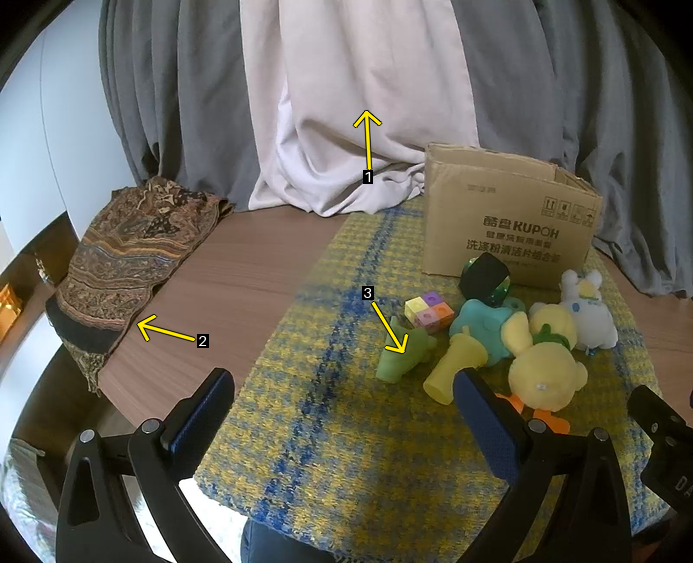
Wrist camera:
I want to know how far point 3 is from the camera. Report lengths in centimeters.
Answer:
21.0
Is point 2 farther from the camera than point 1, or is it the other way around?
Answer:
point 1
